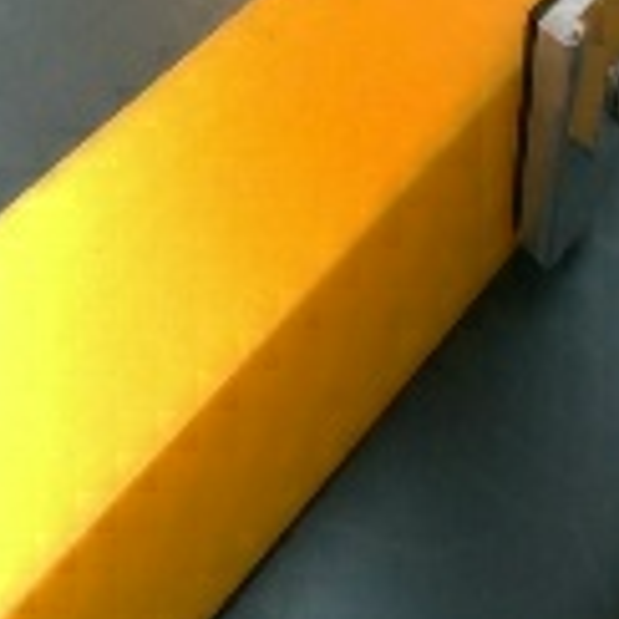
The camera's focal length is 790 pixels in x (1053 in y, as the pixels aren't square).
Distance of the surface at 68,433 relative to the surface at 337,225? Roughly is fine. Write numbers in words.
four centimetres
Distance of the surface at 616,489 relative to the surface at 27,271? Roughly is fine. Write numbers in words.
nine centimetres
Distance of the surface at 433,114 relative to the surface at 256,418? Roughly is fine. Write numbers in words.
four centimetres
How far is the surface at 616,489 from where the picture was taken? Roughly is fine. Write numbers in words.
twelve centimetres
